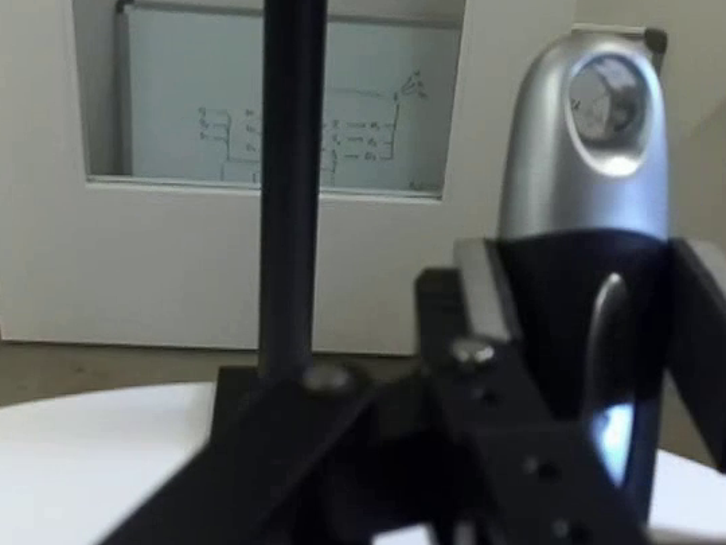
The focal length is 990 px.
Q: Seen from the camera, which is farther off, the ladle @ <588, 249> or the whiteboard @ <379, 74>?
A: the whiteboard
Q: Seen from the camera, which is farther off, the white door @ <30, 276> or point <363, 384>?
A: the white door @ <30, 276>
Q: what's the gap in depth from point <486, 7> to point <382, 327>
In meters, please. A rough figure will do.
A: 0.3 meters
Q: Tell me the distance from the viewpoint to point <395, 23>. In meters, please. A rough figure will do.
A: 1.7 meters
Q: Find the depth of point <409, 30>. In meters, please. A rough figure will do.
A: 1.7 meters
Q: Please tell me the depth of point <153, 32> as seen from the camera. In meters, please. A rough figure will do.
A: 1.7 meters
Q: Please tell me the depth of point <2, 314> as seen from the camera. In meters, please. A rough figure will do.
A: 1.9 meters
